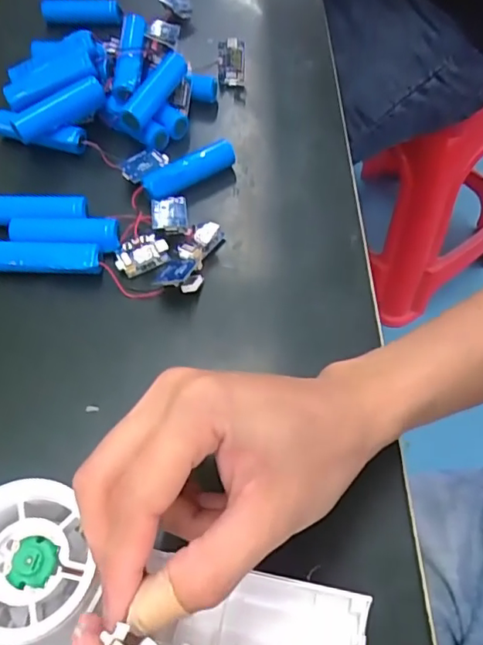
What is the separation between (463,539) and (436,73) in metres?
0.624

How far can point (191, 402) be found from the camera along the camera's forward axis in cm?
19.0

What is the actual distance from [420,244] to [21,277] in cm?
85.0

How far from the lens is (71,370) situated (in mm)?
309

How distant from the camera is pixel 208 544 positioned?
181 mm

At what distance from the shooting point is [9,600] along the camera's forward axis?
200 millimetres

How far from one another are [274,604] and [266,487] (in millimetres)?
60

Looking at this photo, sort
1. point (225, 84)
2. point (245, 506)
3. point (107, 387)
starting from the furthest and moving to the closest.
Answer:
1. point (225, 84)
2. point (107, 387)
3. point (245, 506)

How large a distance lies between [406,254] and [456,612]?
0.786m

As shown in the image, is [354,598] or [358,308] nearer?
[354,598]

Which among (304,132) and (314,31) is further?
(314,31)

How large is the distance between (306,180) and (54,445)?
0.792 ft

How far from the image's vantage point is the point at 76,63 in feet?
1.306

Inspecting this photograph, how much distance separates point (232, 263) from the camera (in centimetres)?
35.2

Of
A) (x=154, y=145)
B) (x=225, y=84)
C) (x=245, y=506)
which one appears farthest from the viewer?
(x=225, y=84)

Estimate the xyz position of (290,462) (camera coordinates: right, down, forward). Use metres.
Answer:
(0.018, 0.051, 0.198)

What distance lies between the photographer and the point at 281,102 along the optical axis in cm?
43.7

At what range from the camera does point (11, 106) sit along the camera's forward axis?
0.407m

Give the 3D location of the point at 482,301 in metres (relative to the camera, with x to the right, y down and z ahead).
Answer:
(0.133, -0.011, 0.304)

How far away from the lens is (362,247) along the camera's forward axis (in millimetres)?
353

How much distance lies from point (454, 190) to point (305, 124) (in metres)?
0.642

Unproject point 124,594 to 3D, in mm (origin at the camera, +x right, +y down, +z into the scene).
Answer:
(-38, 88, 176)

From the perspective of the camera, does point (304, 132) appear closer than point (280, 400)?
No
